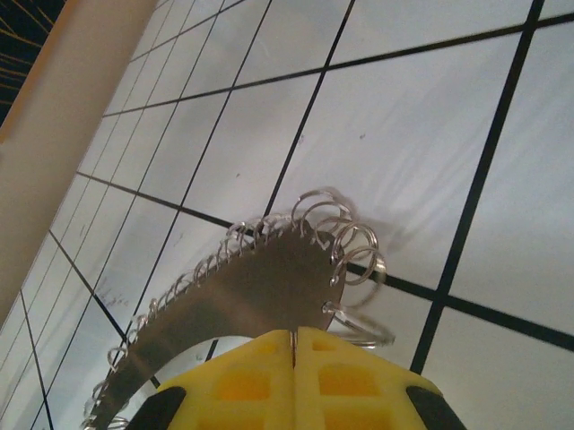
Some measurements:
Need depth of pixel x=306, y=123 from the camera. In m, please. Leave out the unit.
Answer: 0.192
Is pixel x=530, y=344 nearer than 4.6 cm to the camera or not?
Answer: No
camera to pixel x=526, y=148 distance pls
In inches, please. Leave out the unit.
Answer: 4.3
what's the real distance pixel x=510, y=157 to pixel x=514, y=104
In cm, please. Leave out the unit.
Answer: 2.0
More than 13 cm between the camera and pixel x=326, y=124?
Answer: Yes
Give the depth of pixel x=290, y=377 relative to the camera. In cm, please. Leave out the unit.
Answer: 6.6
